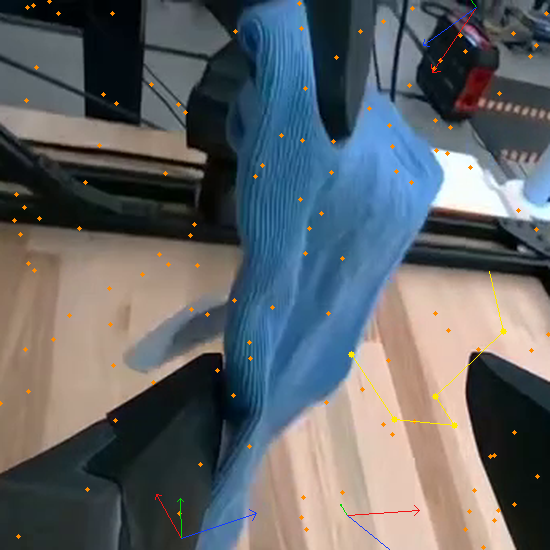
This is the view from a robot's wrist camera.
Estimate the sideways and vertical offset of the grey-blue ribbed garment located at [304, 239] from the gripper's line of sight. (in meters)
0.009 meters left, 0.031 meters up.

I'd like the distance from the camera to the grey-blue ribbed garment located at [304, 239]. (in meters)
0.092 meters.

